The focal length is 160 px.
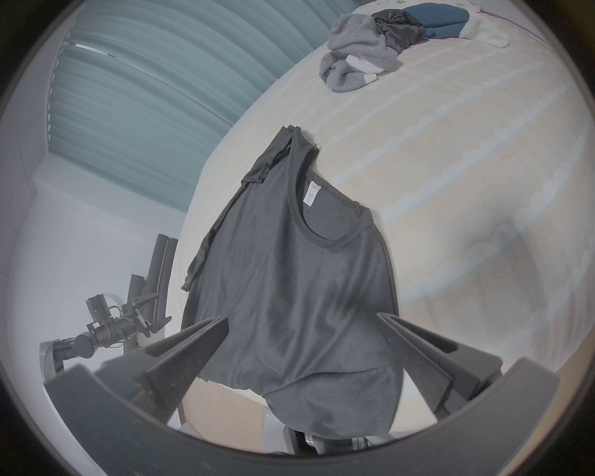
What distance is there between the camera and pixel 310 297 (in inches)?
6.54

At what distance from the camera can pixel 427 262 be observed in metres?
0.11

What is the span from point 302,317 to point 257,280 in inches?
3.82

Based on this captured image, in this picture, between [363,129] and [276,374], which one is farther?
[363,129]

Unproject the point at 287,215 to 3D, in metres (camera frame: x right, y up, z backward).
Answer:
(-0.014, 0.031, -0.222)

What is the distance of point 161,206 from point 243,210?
251.8 centimetres

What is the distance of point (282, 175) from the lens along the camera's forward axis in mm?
272

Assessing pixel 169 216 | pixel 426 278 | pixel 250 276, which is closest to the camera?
pixel 426 278

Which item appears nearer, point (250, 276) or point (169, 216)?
point (250, 276)

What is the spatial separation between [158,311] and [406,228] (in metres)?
2.44

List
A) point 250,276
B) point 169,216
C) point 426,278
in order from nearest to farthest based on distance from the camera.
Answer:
1. point 426,278
2. point 250,276
3. point 169,216

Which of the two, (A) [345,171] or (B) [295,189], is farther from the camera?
(B) [295,189]

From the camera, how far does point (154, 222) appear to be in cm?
181.2

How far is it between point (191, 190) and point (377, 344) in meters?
2.42

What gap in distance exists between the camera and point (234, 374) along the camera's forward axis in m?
0.20

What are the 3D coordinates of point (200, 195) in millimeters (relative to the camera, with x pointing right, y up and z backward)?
(-539, 237, -796)

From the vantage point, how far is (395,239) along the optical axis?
0.13m

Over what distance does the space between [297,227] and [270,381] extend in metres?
0.20

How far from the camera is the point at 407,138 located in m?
0.14

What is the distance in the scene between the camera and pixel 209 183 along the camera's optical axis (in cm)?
73.1

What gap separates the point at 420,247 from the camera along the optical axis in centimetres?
11.6

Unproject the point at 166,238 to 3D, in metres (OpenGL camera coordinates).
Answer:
(-1.865, -0.002, -1.910)

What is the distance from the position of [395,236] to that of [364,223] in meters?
0.03
